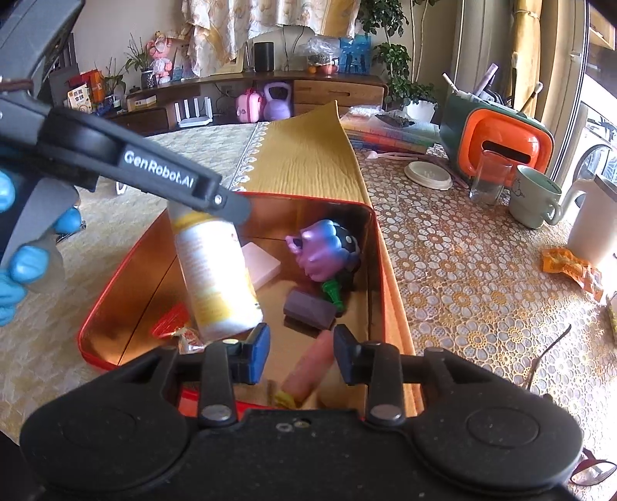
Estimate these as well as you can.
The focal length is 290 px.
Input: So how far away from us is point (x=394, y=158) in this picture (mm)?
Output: The camera is 467 mm from point (x=394, y=158).
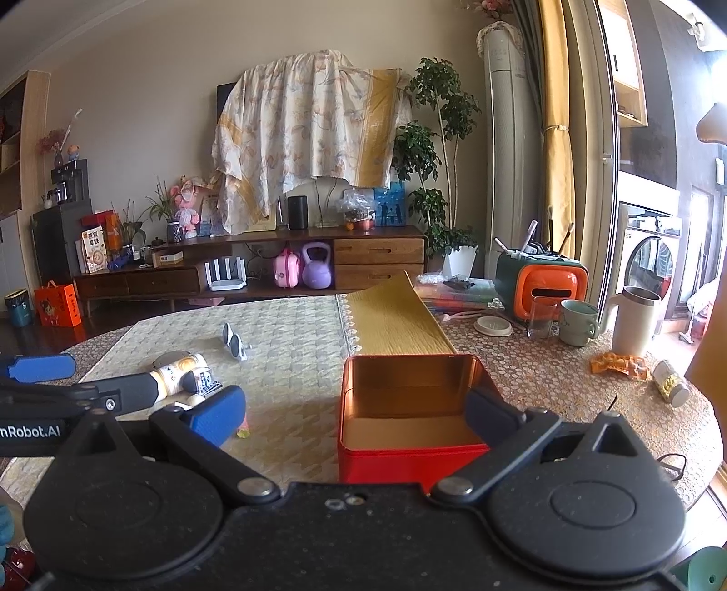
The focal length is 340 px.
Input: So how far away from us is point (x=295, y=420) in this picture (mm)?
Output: The camera is 416 mm from point (x=295, y=420).
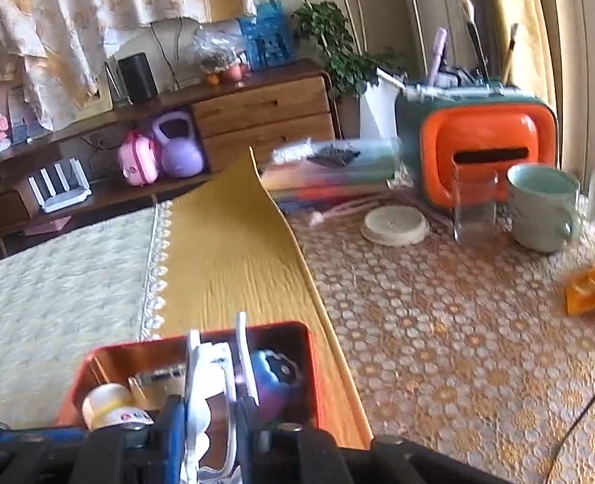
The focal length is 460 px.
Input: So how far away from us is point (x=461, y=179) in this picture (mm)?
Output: The camera is 488 mm from point (x=461, y=179).
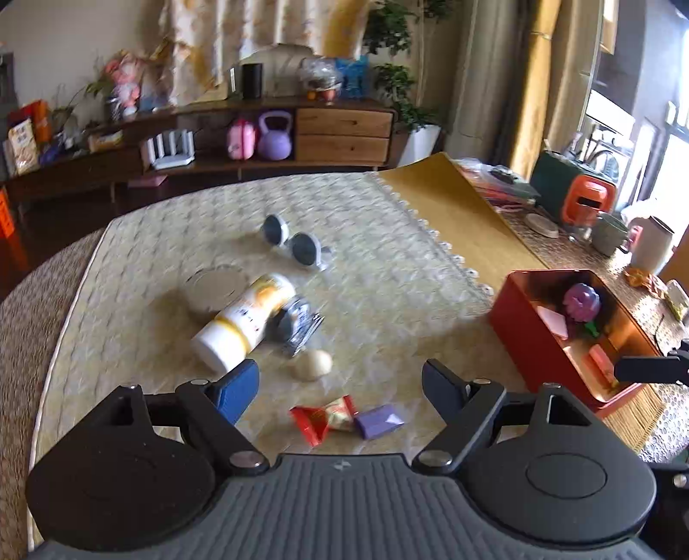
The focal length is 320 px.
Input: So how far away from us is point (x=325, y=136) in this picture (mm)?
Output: The camera is 1521 mm from point (x=325, y=136).
